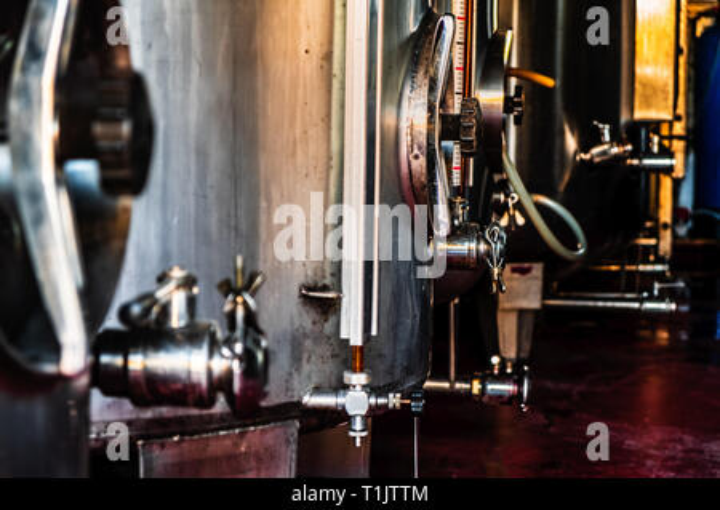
Q1. What's the extra depth of the metal rod at 615,304 beyond the coiled hose at 541,221, in cm?
A1. 101 cm more distance.

Q2. What's the extra depth of the metal pipe at 453,339 beyond the metal valve at 186,347, in cm?
A2. 136 cm more distance.

Q3. Say the depth of pixel 314,23. In cm, please.
A3. Estimated at 165 cm.

